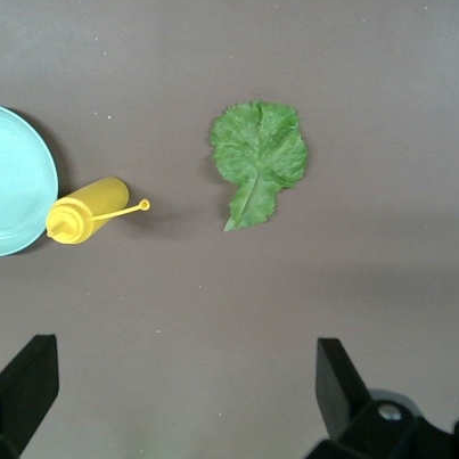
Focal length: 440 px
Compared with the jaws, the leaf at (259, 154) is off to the right.
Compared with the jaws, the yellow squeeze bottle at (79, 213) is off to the left.
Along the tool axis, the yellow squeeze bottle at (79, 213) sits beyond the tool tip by 266 mm.
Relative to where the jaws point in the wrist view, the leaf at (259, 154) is 56 mm up.
